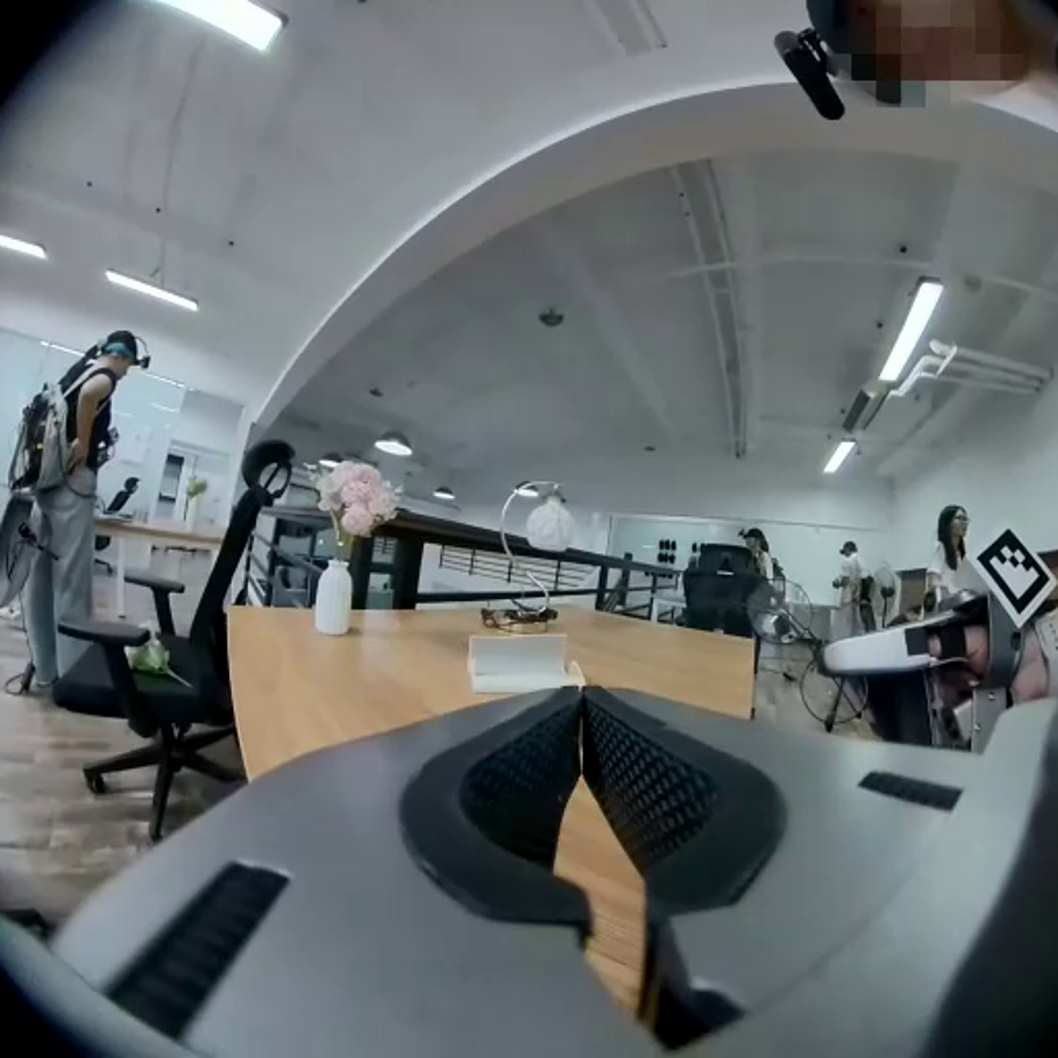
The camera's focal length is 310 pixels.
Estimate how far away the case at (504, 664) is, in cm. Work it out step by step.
Real size: about 16.4 cm
Opposite edges: (467, 666), (567, 662)
Apparent size = sqrt((567 - 467)^2 + (666 - 662)^2) = 100 px
Distance from the camera = focal length * real size / apparent size = 310 * 16.4 / 100 = 50.8 cm
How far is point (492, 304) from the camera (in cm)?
269.3
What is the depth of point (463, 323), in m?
2.93
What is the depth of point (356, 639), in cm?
46.8
